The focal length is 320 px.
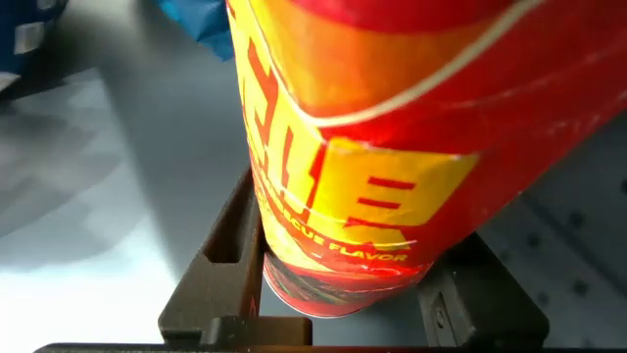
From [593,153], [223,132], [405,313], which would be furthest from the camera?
[223,132]

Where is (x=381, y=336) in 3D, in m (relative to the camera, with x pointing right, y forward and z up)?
(0.037, 0.169, -0.085)

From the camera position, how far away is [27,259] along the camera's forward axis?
7.32 inches

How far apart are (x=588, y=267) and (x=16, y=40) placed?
37.1 cm

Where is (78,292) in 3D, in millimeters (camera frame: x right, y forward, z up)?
(-131, 178, -66)

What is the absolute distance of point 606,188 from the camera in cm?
10.8

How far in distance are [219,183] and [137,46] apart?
168mm

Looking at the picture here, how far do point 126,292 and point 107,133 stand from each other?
4.77 inches

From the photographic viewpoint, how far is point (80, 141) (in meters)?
0.230

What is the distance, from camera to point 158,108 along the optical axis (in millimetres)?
249

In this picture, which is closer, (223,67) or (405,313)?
(405,313)

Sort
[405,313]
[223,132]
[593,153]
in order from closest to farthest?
[593,153], [405,313], [223,132]

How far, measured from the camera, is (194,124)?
24.2 cm

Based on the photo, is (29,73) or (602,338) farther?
(29,73)

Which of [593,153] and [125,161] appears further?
[125,161]

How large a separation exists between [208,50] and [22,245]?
0.646 ft

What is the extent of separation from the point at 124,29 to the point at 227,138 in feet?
0.548

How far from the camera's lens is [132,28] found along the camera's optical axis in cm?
29.6

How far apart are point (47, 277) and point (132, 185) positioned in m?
0.068

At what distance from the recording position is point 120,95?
25.4 centimetres

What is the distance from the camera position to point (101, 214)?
0.202 meters

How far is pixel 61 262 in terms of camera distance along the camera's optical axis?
186 mm

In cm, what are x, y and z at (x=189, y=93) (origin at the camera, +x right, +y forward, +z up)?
(-9.9, 25.8, 6.6)
